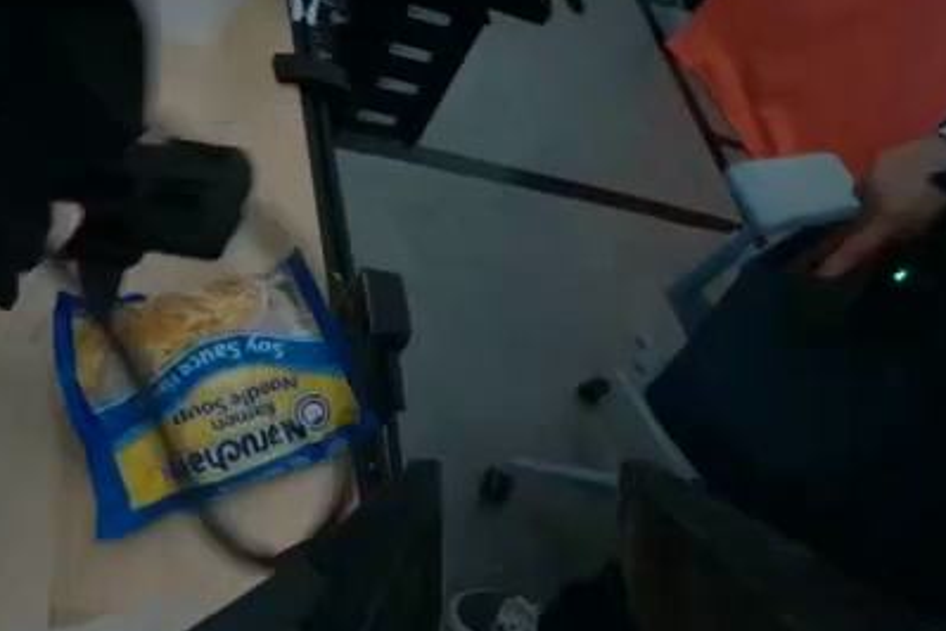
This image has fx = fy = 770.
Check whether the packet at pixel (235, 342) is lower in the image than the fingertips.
No.

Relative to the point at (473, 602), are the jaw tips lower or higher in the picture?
Higher.

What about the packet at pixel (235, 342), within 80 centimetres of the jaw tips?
Yes.

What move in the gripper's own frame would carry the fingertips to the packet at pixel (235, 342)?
Left 13.5 centimetres, down 7.1 centimetres, forward 28.8 centimetres.

